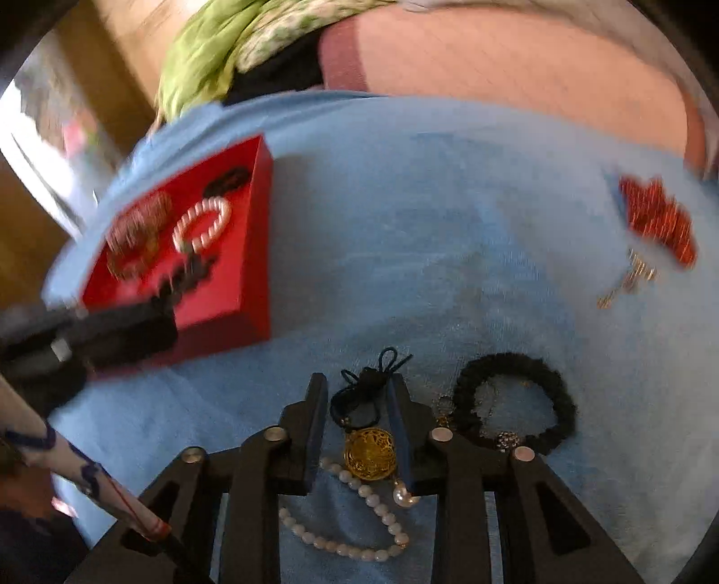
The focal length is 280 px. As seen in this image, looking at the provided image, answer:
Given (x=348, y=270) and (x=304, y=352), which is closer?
(x=304, y=352)

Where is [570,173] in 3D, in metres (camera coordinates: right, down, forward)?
(0.202, -0.127, 0.174)

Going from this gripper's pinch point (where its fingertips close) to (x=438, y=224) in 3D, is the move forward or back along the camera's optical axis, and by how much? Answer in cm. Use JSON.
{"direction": "forward", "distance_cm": 4.2}

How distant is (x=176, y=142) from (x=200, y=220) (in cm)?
33.4

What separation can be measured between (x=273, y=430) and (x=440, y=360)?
0.085 m

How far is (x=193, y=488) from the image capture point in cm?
4.9

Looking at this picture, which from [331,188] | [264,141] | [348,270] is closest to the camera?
[348,270]

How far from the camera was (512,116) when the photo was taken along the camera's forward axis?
25.0 cm

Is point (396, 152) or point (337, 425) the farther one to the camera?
point (396, 152)

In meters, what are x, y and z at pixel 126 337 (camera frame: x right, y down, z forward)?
(-0.083, 0.010, 0.074)

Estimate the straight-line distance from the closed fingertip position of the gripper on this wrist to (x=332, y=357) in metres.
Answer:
0.020

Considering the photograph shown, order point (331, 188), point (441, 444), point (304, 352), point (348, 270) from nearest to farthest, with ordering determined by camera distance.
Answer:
1. point (441, 444)
2. point (304, 352)
3. point (348, 270)
4. point (331, 188)

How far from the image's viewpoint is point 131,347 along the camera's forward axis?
0.251ft

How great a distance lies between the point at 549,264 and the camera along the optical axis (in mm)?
138

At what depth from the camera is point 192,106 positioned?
0.420 meters

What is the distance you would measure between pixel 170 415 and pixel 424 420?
15.4 cm

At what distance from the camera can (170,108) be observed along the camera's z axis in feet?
1.390

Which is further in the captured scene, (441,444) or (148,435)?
(148,435)

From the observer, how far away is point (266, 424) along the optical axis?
0.127m

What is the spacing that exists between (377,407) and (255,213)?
0.151 meters

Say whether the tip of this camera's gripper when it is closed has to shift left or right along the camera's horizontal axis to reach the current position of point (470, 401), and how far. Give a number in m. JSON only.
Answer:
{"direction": "right", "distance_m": 0.051}

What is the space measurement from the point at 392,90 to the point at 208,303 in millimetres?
442

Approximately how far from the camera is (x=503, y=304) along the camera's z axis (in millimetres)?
134

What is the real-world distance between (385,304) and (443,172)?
133 millimetres

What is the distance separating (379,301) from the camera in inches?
5.96

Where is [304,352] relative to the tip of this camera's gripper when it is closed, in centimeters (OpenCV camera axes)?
(-2.8, -1.3, 1.6)

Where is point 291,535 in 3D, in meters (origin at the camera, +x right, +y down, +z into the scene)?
(-0.029, 0.106, 0.094)
